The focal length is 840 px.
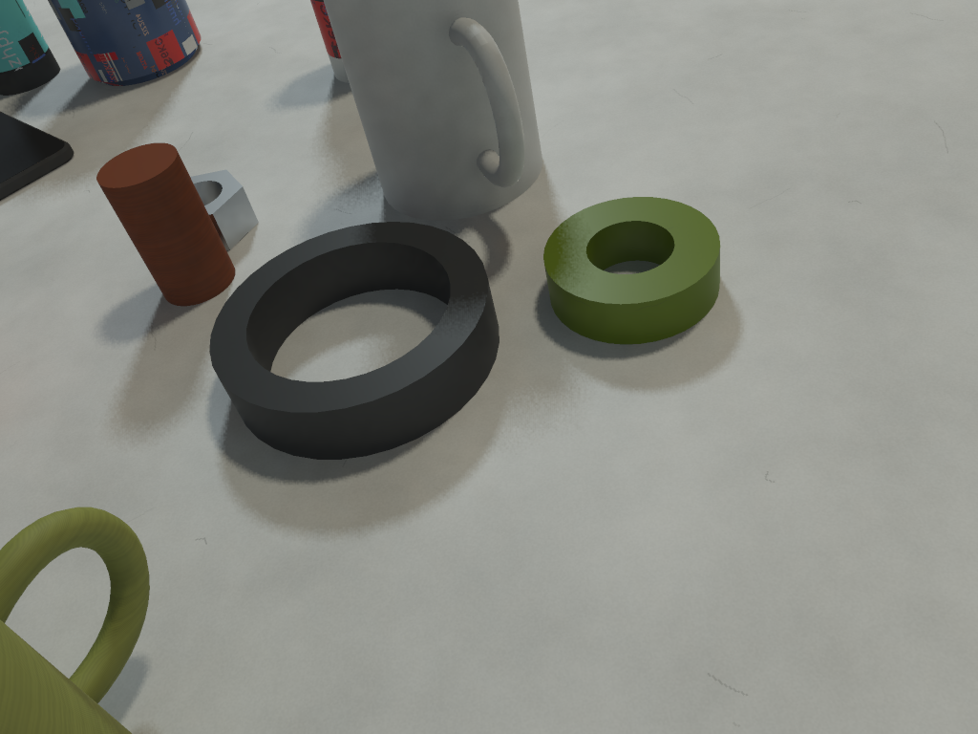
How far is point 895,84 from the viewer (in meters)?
0.388

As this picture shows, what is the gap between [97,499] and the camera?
0.291 meters

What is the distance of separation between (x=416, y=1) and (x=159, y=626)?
0.230 metres

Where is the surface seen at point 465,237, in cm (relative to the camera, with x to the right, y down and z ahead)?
(-1.0, -5.6, 36.3)

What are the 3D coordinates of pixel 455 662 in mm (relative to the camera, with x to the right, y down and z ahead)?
(-9, 79, 224)

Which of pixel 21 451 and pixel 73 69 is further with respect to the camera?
pixel 73 69

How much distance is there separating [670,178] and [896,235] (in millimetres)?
96

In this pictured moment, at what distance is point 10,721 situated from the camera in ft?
0.524

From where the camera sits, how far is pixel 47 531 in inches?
7.73

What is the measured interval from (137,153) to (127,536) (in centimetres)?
18.7

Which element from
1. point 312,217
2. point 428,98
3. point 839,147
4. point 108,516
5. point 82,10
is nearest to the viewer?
point 108,516

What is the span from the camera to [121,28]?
52.6cm

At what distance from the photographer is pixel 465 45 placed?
0.306 m

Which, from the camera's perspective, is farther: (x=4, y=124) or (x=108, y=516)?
(x=4, y=124)

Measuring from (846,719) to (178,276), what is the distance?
0.956 feet

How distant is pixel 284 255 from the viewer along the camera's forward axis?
0.335 m

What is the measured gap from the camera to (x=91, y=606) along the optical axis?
0.259 m
